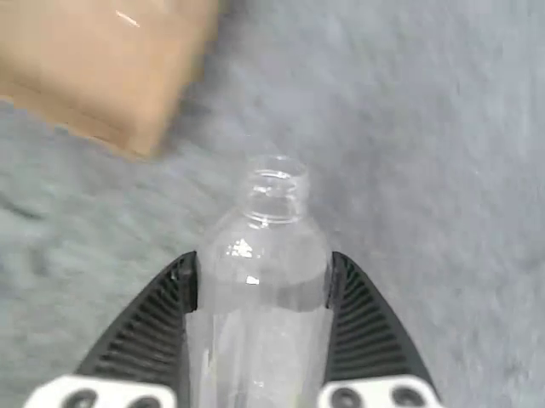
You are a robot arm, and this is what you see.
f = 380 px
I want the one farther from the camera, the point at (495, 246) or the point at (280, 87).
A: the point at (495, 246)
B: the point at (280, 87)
A: the point at (495, 246)
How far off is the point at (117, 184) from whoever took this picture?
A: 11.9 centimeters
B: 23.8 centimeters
B: 23.8 centimeters
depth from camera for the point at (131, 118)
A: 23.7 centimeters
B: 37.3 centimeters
A: 23.7 centimeters
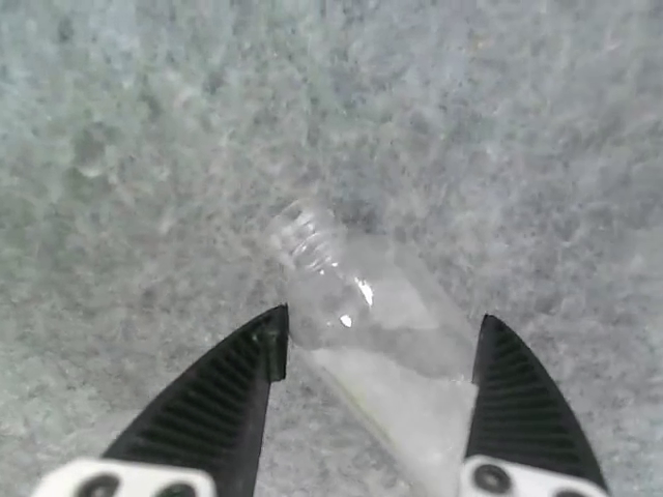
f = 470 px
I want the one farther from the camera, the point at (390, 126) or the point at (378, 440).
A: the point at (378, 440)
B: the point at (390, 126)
A: the point at (378, 440)
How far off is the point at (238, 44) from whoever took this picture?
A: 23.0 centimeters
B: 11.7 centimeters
B: 11.7 centimeters
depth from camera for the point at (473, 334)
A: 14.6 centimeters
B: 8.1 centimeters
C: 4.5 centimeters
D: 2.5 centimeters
A: 14.6 centimeters
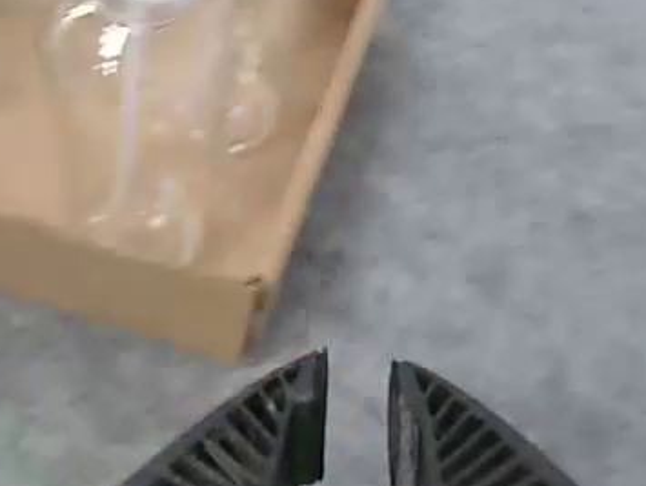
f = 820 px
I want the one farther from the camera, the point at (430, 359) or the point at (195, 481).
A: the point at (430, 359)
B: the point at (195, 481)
A: the point at (430, 359)
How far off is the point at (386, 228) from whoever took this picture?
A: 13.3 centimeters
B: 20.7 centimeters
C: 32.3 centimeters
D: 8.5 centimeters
C: 32.3 centimeters
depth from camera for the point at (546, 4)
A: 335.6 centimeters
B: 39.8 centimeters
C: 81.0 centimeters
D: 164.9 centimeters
B: 39.8 centimeters
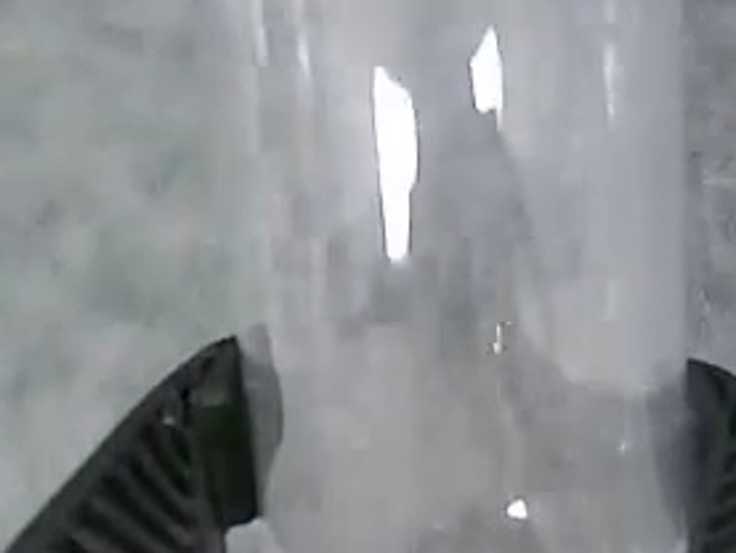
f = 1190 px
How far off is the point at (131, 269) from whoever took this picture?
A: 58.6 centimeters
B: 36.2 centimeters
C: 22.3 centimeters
C: 22.3 centimeters
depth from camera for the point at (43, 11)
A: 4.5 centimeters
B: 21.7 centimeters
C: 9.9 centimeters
B: 21.7 centimeters
